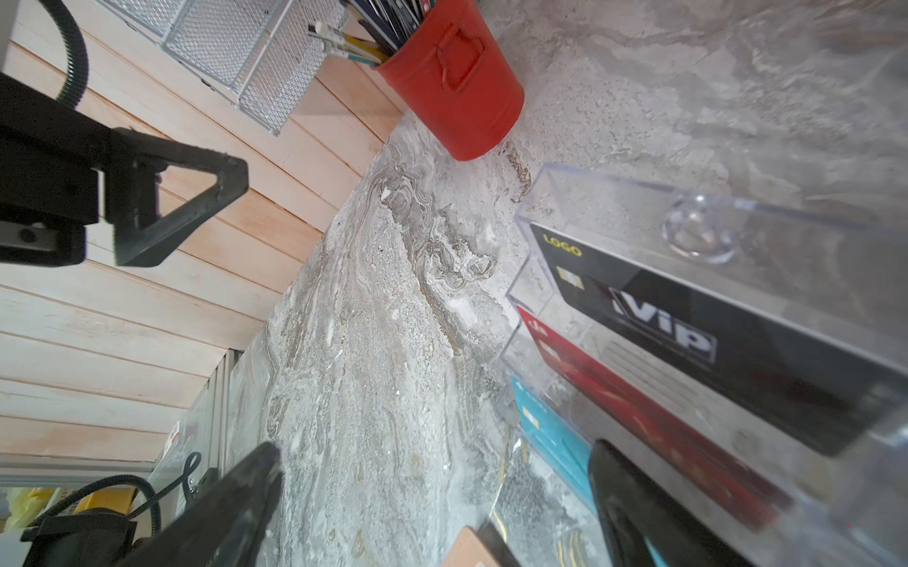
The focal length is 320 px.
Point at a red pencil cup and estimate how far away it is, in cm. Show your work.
Location: (449, 72)
Opposite edges: (418, 27), (509, 130)
Size in the image = √((509 - 418)² + (130 - 27)²) = 137 px
Real size ≈ 11.2 cm
Depth = focal length × real size / size in the image = 320 × 11.2 / 137 = 26.2 cm
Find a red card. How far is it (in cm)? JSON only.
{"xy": [752, 499], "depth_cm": 11.9}
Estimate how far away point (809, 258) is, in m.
0.133
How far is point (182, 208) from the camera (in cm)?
14.7
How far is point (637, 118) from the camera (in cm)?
21.3
